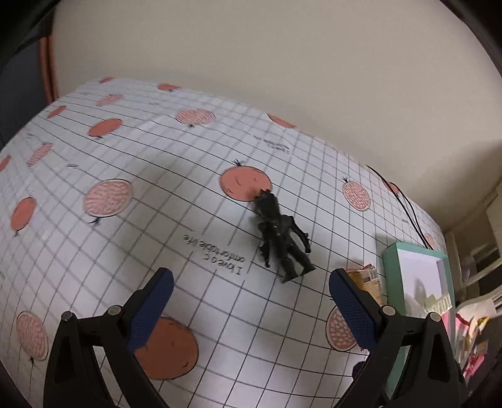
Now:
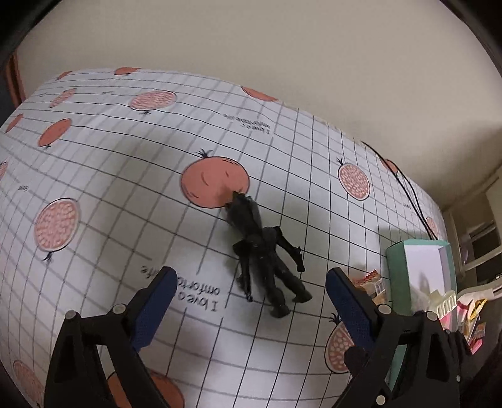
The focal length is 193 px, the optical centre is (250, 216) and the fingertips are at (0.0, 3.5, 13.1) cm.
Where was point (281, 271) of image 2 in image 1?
[293, 248]
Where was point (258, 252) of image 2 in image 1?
[276, 231]
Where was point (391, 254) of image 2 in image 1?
[386, 256]
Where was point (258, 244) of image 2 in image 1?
[277, 225]
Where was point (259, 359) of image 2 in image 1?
[270, 321]
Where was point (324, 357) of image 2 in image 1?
[325, 330]
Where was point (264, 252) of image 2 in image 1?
[281, 233]
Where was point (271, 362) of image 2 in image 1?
[280, 325]
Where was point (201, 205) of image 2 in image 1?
[235, 198]
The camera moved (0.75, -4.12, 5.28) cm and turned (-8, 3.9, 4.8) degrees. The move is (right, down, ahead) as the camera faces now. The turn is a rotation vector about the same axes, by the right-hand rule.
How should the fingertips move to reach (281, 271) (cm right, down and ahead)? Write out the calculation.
Same point in image 1: (293, 248)
Lens distortion: small
Corrected for the turn = (293, 248) rotated by (8, -3.9, -4.8) degrees = (280, 217)
Parallax in y = 217 - 271 = -54 px
Pixels from centre = 217 - 216 = 1 px
Depth = (focal length * move down - pixels from centre * move ahead) / parallax = (193 * (-4.12) - 1 * 5.28) / (-54) = (-795.16 - 5.28) / (-54) = -800.44 / (-54) = 14.8 cm
Right of the camera: about 2.5 cm
Down from the camera: about 4.4 cm
Offset = (right, down, depth) - fingertips = (2.5, 4.4, 14.8) - (0.0, 3.5, 13.1) = (2.5, 0.9, 1.7) cm
Between the fingers? maybe
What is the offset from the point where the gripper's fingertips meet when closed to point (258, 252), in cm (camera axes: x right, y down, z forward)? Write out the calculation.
Same point in image 1: (276, 231)
Lens distortion: small
Corrected for the turn = (276, 231) rotated by (8, -3.9, -4.8) degrees = (263, 202)
Parallax in y = 202 - 252 = -50 px
Pixels from centre = 202 - 216 = -14 px
Depth = (focal length * move down - pixels from centre * move ahead) / parallax = (193 * (-4.12) - (-14) * 5.28) / (-50) = (-795.16 - (-73.92)) / (-50) = -721.24 / (-50) = 14.4 cm
Right of the camera = (x - centre x) * depth / focal length = (258 - 250) * 14.4 / 193 = 0.6 cm
Down from the camera = (y - centre y) * depth / focal length = (252 - 216) * 14.4 / 193 = 2.7 cm
Offset = (right, down, depth) - fingertips = (0.6, 2.7, 14.4) - (0.0, 3.5, 13.1) = (0.6, -0.8, 1.3) cm
Between the fingers? maybe
